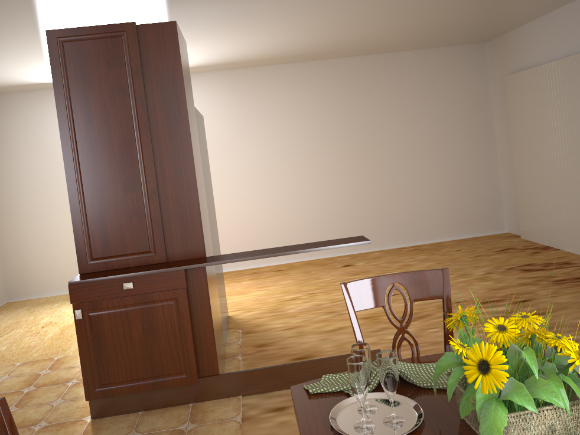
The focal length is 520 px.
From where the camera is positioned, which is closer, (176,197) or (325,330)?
(176,197)

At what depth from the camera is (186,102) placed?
3.00 metres

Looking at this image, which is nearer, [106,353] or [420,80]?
[106,353]

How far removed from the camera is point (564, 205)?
536 centimetres

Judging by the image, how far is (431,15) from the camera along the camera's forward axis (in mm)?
4668

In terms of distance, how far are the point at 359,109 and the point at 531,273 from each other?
2.80 m

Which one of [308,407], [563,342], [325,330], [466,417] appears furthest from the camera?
[325,330]

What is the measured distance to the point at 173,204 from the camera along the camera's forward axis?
306cm

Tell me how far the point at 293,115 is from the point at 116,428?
434 cm

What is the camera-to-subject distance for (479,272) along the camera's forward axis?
5074 mm

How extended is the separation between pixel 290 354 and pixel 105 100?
204 centimetres

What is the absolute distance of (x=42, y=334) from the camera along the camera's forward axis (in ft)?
15.7

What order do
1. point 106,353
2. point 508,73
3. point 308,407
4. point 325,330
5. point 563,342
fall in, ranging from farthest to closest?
point 508,73, point 325,330, point 106,353, point 308,407, point 563,342

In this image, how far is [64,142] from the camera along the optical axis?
2938mm

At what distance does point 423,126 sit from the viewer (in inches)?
258

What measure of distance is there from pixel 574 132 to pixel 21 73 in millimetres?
5431

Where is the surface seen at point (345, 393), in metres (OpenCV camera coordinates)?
(0.13, 0.42, 1.30)

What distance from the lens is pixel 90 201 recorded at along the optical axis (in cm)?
299

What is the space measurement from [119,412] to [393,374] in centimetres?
237

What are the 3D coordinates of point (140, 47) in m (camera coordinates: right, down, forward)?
(-0.86, -0.98, 2.94)

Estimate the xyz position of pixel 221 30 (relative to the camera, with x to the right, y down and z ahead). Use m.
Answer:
(-0.58, -1.58, 4.31)

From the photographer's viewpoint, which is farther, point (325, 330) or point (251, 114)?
point (251, 114)

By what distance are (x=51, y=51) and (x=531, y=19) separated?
4.80 metres
